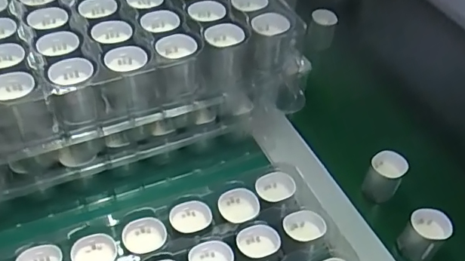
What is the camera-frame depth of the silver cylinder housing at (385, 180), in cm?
42.8
